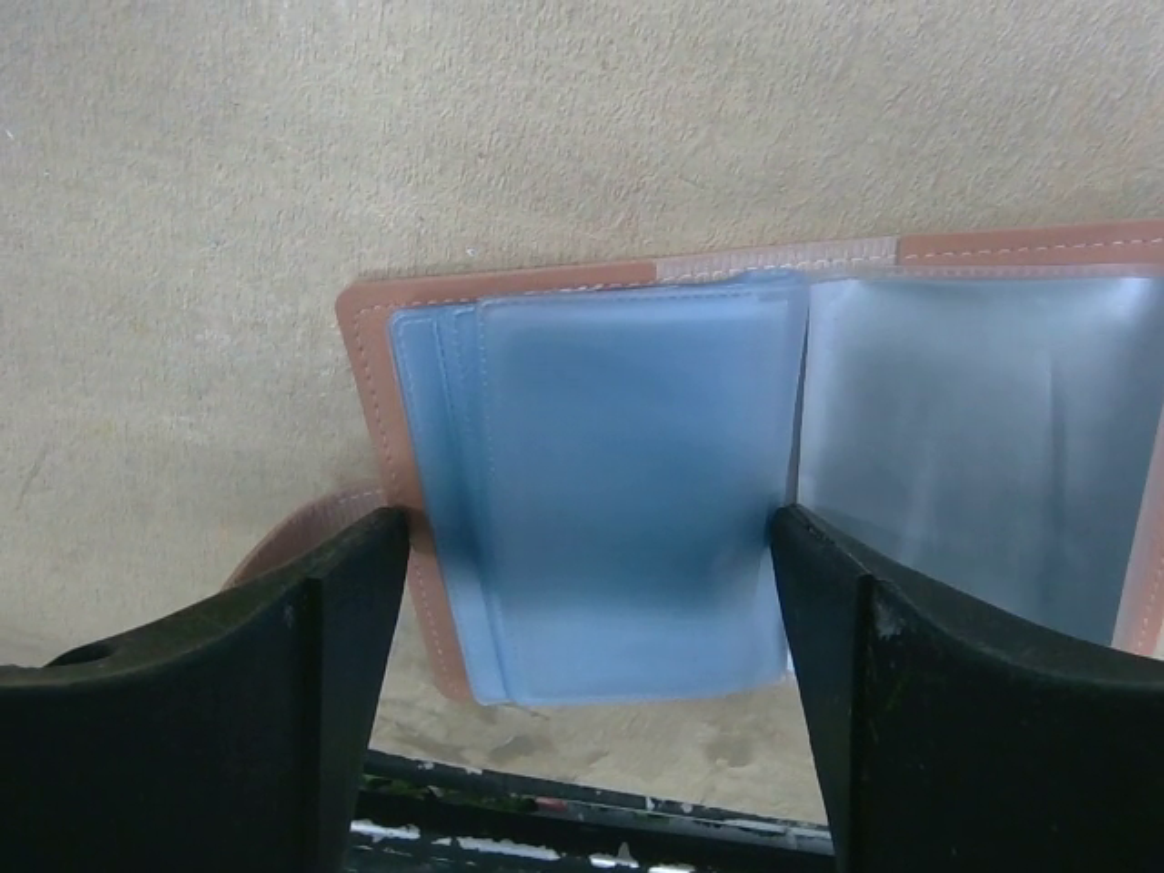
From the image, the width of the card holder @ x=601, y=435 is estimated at 75 millimetres.
